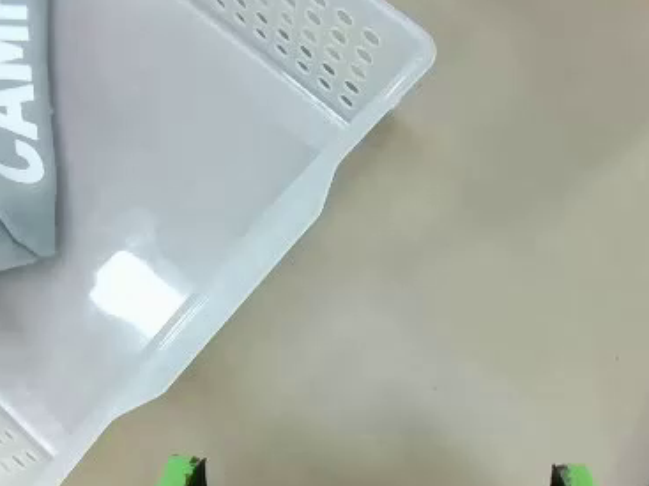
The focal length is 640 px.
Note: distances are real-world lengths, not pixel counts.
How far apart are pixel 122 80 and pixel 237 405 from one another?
0.496ft

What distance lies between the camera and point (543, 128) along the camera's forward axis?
26.6 centimetres

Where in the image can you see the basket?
[305,221]

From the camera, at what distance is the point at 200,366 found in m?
0.25

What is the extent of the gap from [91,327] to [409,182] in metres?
0.14

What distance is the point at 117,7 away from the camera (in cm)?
28.3

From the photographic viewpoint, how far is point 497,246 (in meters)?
0.25

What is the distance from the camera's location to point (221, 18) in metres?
0.27

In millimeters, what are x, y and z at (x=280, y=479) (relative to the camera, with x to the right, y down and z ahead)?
(-17, 91, 236)

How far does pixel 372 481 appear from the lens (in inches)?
9.24

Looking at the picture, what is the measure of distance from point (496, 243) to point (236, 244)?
4.11 inches

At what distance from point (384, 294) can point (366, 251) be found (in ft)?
0.06

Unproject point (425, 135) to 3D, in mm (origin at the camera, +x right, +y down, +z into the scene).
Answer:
(42, -45, 266)

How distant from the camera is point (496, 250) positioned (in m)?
0.25

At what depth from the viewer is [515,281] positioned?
9.87 inches
